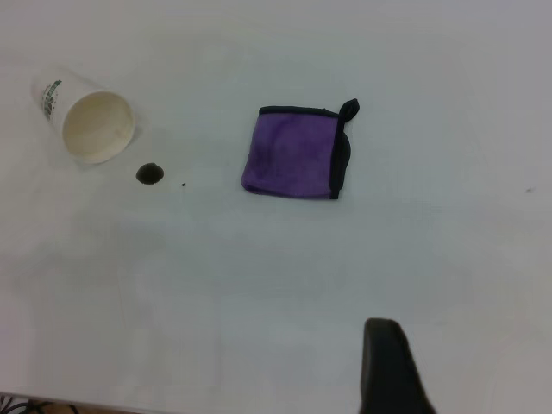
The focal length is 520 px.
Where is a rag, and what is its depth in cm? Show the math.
Location: (297, 152)
Edge pixels: (252, 136), (349, 155)
Size in the image = √((349 - 252)² + (155 - 136)²) = 99 px
True size ≈ 11.5 cm
Depth = focal length · true size / size in the image = 520 · 11.5 / 99 = 60.4 cm
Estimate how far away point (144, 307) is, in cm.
51.7
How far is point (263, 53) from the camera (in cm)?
69.7
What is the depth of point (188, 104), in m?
0.658
